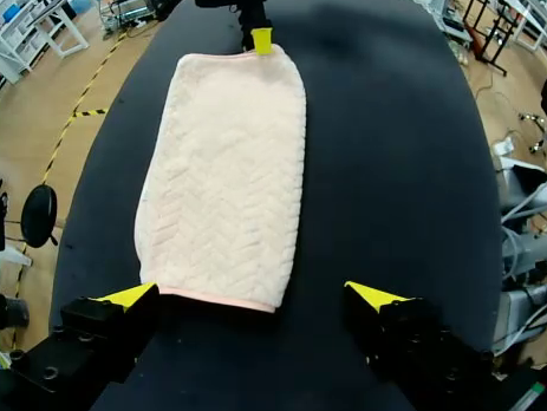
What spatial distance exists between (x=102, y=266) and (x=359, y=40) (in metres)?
0.565

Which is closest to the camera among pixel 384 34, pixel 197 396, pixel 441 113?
pixel 197 396

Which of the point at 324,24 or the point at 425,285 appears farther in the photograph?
the point at 324,24

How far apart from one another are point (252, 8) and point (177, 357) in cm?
48.5

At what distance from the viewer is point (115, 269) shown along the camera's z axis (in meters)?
0.274

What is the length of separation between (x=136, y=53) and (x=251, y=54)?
1.838 m

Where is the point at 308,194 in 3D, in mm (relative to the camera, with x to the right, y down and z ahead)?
(41, -13, 289)

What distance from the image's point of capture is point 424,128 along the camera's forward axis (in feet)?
1.011

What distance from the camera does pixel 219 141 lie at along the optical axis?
0.991ft

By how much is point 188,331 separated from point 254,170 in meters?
0.202

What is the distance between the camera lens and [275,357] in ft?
0.770

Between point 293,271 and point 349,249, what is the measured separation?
0.065 meters

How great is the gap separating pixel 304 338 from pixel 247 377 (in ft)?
0.253

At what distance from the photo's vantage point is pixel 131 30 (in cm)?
162.1

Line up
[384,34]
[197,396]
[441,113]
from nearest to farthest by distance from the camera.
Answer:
1. [197,396]
2. [441,113]
3. [384,34]

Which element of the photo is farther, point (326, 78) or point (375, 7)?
point (375, 7)

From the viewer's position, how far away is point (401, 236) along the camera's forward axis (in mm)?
266

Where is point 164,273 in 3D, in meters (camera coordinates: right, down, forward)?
(-0.110, 0.071, 0.234)

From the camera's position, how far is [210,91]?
318 millimetres

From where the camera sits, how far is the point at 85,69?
152.2 cm

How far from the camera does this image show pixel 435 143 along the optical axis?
0.299 m

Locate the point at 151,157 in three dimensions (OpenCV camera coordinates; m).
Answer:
(-0.171, -0.067, 0.320)
